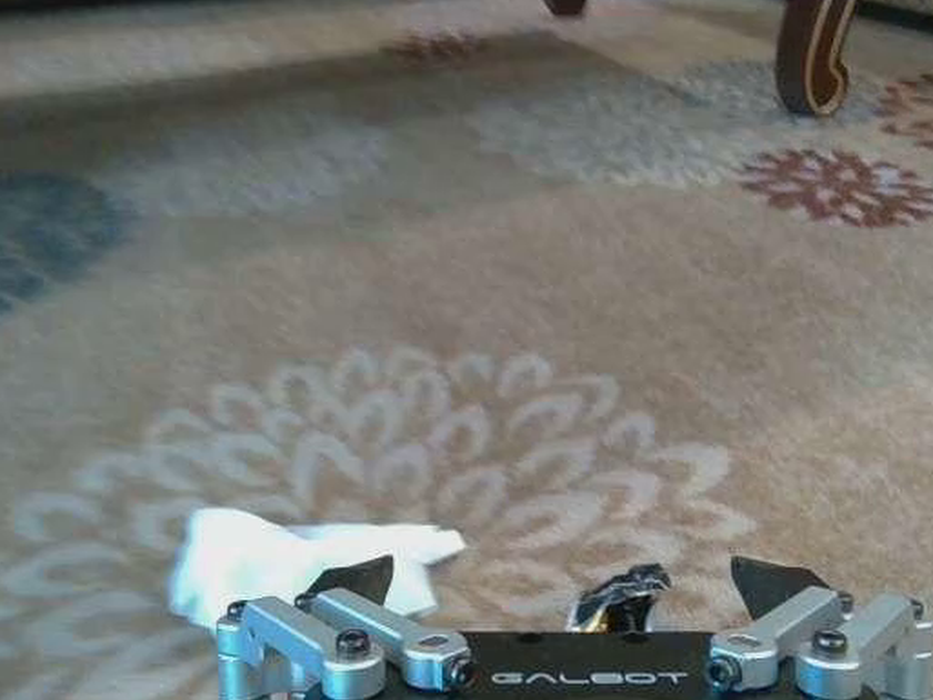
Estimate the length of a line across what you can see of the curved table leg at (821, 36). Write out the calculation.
Actual size ≈ 7.7 cm
Opposite edges: (783, 29), (842, 41)
Size in pixels = √((842 − 783)² + (41 − 29)²) = 60 px
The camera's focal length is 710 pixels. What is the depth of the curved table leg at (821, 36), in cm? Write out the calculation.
Depth = focal length × actual size / size in pixels = 710 × 7.7 / 60 = 91.1 cm
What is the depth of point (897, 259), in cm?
65.4
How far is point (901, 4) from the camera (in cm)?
131.8
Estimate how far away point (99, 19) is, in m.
1.457
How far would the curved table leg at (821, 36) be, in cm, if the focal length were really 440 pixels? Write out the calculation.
Depth = focal length × actual size / size in pixels = 440 × 7.7 / 60 = 56.5 cm
